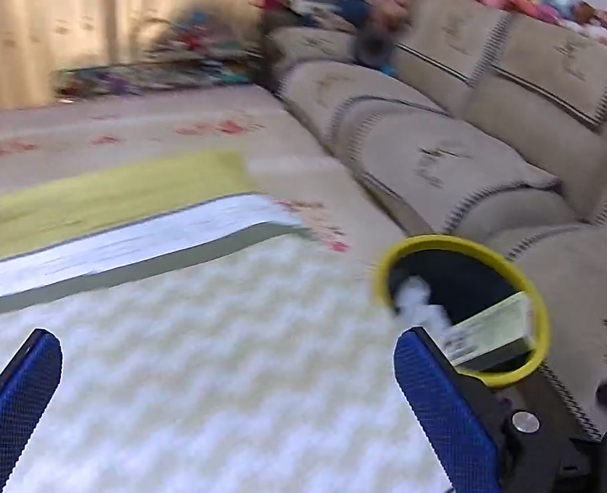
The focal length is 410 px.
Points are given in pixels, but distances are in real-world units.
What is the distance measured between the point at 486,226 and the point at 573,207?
1.690 feet

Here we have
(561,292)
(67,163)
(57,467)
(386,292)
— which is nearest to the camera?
(57,467)

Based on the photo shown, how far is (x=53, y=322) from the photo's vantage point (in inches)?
11.00

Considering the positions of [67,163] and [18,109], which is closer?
[67,163]

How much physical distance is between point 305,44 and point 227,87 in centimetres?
65.2

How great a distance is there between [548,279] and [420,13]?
5.560 ft

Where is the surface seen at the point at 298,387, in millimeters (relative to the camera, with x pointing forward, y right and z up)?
(282, -1, -100)

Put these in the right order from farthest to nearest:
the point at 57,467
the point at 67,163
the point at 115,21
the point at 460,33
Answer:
the point at 115,21 > the point at 460,33 > the point at 67,163 > the point at 57,467

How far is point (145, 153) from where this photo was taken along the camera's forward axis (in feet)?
5.338

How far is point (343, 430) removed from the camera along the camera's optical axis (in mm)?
260

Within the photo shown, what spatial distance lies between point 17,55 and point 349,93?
2182 mm

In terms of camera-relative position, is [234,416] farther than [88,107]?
No

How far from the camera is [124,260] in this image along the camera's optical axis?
13.69 inches

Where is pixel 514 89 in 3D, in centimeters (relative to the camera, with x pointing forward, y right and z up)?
(147.1, 91.2, 62.0)

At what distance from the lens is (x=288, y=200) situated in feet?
4.832

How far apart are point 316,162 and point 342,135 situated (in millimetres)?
173

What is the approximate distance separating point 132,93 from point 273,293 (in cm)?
233.3

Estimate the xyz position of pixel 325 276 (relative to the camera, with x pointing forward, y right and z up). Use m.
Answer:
(0.369, 0.020, -0.027)

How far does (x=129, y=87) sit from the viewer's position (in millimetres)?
2209

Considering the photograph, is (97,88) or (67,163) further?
(97,88)

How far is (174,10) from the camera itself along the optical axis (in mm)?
2383

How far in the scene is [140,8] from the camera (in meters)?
2.299

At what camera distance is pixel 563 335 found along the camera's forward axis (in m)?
0.783
